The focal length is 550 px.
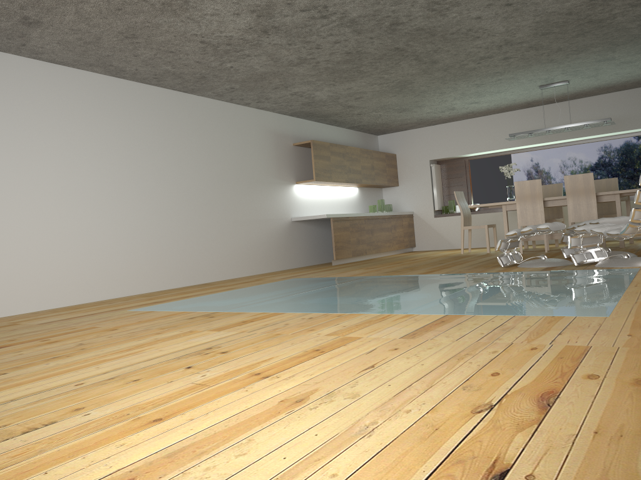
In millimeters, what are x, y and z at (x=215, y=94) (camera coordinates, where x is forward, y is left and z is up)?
(7284, 1385, 1692)

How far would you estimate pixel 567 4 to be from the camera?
5132 millimetres

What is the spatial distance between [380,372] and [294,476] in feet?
2.82

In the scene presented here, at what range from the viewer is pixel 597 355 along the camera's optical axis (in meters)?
2.00

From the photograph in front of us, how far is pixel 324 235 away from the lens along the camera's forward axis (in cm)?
956

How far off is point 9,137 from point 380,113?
580 centimetres

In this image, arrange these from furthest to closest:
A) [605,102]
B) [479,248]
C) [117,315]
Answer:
[479,248] > [605,102] > [117,315]

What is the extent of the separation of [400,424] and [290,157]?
7.64 meters

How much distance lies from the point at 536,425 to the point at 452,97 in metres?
7.74

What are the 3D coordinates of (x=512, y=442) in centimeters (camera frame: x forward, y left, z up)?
(129, -45, -51)

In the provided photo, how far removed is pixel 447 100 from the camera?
876 centimetres

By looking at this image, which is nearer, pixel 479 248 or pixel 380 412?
pixel 380 412

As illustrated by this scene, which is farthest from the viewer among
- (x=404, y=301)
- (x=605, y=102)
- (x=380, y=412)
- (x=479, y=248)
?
(x=479, y=248)

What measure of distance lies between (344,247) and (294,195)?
3.77 feet

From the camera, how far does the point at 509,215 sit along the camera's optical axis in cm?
1016

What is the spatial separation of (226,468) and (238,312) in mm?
2724

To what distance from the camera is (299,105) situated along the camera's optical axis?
832 cm

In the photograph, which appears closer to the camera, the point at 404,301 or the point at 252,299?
the point at 404,301

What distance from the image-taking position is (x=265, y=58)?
5983 mm

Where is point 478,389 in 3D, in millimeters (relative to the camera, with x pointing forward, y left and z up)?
(1712, -488, -514)

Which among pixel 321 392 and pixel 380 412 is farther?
pixel 321 392

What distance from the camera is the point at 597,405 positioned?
4.87 ft

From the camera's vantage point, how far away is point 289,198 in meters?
8.79
